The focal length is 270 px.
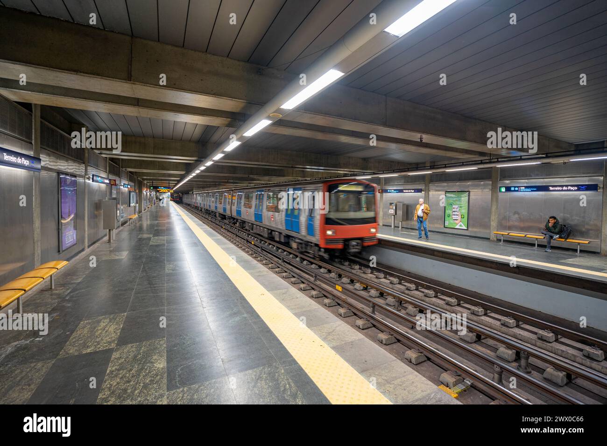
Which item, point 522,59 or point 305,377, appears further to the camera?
point 522,59

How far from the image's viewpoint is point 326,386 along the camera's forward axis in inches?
99.0

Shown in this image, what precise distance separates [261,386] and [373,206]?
6.31 metres

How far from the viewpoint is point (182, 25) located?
3.17 m

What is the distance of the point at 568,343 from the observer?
11.5 feet

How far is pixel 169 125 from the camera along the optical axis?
7496 millimetres

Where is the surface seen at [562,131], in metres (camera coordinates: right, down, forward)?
(7.59, -2.68, 7.79)

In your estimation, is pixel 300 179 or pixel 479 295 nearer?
pixel 479 295

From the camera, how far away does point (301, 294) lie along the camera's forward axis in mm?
5156

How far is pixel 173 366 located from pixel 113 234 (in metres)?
10.2

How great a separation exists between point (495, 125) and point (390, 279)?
508cm

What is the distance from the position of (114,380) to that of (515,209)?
1445 centimetres

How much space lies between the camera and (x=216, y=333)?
3.54m

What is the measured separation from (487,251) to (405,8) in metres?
10.0

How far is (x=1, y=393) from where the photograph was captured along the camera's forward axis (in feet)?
7.74

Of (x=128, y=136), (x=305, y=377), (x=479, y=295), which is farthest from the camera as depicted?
(x=128, y=136)

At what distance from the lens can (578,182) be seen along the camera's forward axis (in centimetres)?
982

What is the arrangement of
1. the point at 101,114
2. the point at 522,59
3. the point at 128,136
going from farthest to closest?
the point at 128,136
the point at 101,114
the point at 522,59

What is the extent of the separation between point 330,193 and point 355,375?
200 inches

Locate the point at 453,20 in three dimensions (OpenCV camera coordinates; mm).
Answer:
(1689, -2283, 2994)

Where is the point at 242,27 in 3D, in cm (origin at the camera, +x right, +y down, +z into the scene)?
(-74, -236, 321)

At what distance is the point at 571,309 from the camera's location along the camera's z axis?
4094 mm

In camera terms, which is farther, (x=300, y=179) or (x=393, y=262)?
(x=300, y=179)
